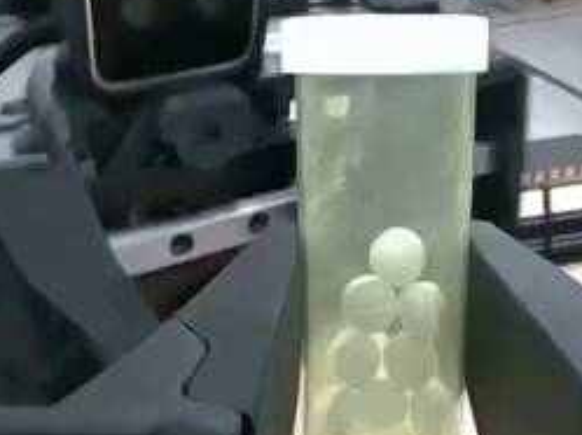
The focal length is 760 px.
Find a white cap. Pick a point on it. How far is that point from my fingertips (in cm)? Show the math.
Where the fingertips would meet: pixel (374, 259), depth: about 10.9 cm
White cap: pixel (365, 43), depth: about 9.7 cm
Forward = object depth - fingertip depth = 9.7 - 10.9 = -1.2 cm
Right of the fingertips: about -0.2 cm
Down from the fingertips: about -3.0 cm
Total distance = sqrt(forward^2 + right^2 + down^2) = sqrt((-1.2)^2 + (-0.2)^2 + (-3.0)^2) = 3.2 cm
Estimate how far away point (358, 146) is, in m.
0.099
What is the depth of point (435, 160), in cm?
9.9
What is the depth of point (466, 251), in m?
0.097
